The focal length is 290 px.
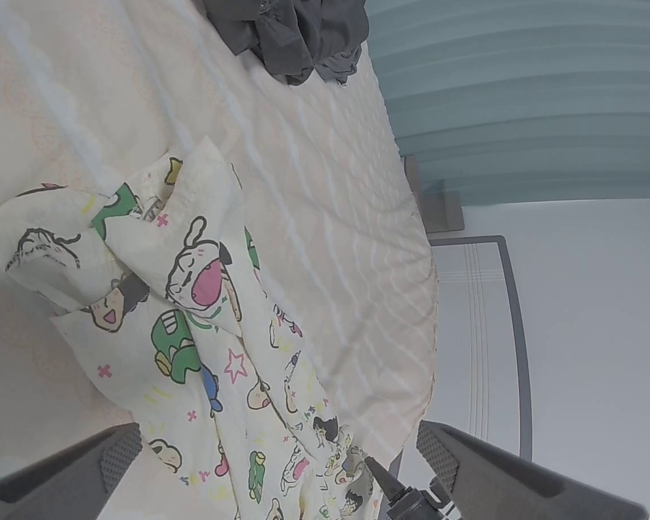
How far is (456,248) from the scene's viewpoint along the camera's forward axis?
1.489 metres

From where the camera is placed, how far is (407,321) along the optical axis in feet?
2.510

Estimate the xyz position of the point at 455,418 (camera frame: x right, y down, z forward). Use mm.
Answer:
(473, 538, 918)

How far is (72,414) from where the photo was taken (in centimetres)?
10.4

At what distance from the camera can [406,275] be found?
33.06 inches

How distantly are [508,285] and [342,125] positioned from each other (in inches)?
43.59

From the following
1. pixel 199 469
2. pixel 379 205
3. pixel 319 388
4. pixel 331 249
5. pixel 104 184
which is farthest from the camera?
pixel 379 205

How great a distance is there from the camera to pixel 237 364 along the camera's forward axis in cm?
20.2

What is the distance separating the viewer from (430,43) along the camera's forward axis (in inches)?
44.91

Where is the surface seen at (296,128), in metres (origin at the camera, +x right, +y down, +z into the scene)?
(-0.034, -0.172, 0.368)

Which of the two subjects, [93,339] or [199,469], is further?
[199,469]

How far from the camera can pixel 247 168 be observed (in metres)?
0.268

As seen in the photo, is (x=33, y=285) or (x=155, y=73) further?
(x=155, y=73)

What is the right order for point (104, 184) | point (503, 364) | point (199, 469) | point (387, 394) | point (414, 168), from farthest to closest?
point (414, 168) → point (503, 364) → point (387, 394) → point (199, 469) → point (104, 184)

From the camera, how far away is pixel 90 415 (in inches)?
4.46

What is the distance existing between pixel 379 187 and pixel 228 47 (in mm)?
590

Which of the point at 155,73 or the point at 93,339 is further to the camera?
the point at 155,73

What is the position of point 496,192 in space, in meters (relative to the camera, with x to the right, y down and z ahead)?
(1.009, -0.402, 1.620)

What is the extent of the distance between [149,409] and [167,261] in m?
0.094

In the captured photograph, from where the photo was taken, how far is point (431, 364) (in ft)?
2.590

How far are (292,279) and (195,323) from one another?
0.169 metres

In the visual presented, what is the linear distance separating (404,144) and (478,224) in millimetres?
596

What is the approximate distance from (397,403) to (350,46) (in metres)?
0.730
